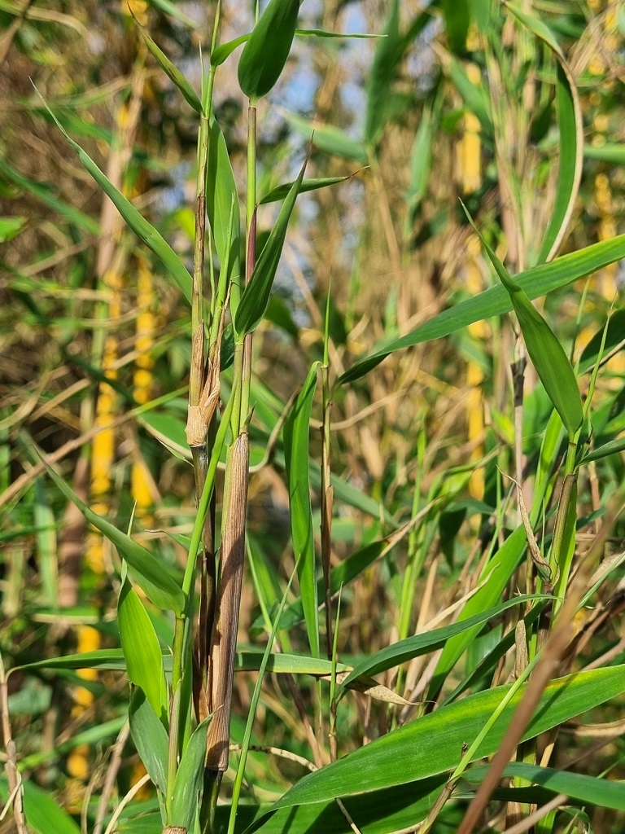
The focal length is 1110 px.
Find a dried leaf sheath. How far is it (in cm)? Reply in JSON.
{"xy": [229, 602], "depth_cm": 51.2}
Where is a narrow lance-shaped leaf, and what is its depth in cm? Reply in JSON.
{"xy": [302, 502], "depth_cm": 59.8}
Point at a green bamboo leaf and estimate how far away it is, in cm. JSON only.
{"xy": [241, 661], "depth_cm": 62.0}
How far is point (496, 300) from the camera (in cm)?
58.5
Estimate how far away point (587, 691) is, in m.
0.522
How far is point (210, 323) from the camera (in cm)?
51.5
